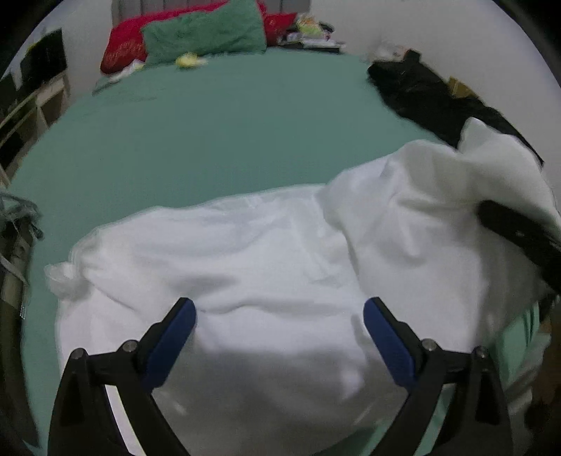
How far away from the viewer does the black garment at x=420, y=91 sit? 14.0 in.
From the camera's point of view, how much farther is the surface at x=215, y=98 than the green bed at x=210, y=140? 3.6 in.
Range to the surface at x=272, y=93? 15.5 in.
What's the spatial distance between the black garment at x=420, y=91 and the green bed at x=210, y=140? 20.4 in.
